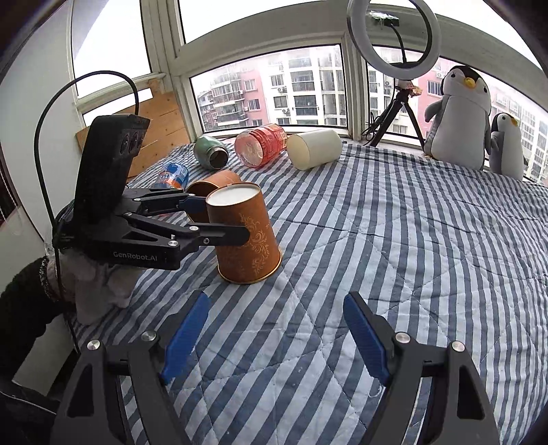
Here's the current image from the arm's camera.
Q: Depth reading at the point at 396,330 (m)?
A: Depth: 0.145 meters.
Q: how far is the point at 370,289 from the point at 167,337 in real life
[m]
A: I get 0.175 meters.
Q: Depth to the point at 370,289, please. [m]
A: That's 0.182 meters.
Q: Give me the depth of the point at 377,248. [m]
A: It's 0.216 meters away.
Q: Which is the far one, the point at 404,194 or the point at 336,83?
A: It's the point at 336,83.
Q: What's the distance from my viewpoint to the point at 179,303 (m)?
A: 0.200 meters or so.
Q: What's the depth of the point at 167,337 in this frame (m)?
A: Somewhere near 0.071 meters.
